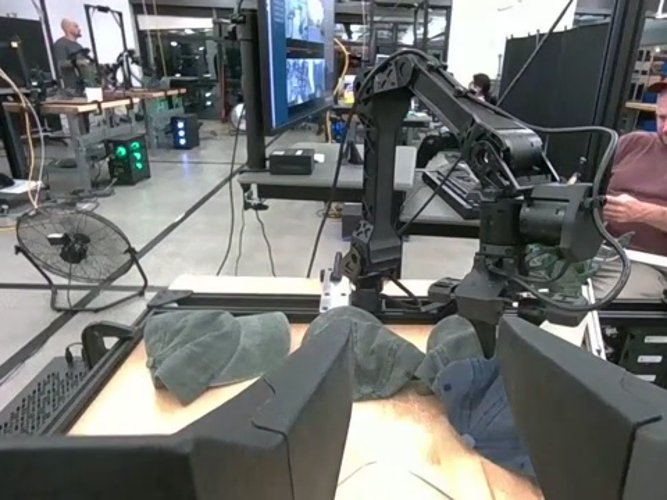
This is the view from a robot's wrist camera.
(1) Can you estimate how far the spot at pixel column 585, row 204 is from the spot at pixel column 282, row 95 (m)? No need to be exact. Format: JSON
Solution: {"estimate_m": 0.94}
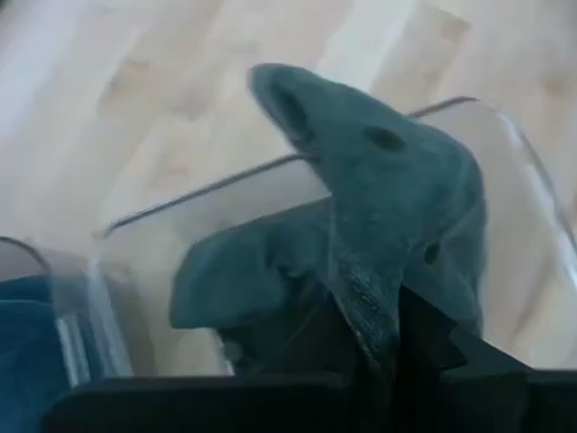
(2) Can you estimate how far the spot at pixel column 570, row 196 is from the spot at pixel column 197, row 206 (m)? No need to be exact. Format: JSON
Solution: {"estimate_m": 0.30}
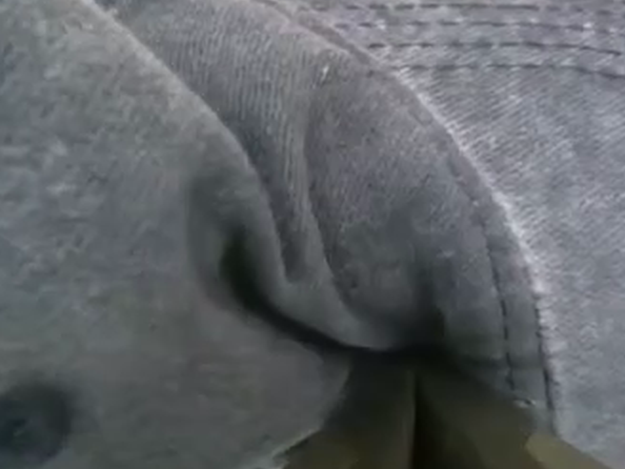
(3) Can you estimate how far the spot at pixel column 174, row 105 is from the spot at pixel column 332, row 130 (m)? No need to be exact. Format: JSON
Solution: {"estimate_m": 0.02}
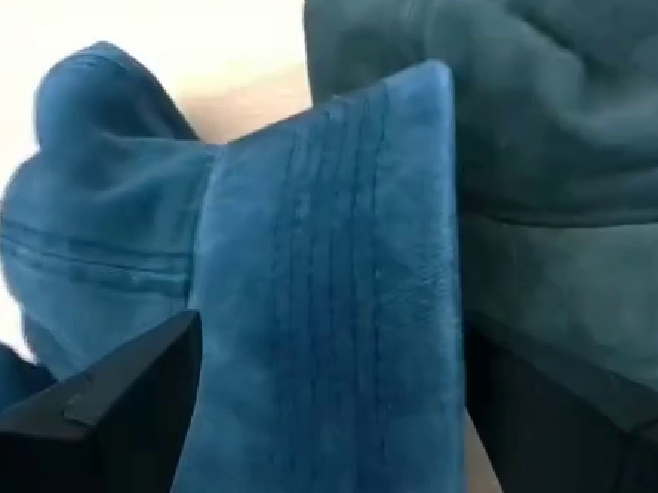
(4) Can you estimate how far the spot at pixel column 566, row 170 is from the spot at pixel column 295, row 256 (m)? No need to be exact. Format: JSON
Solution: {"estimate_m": 0.07}
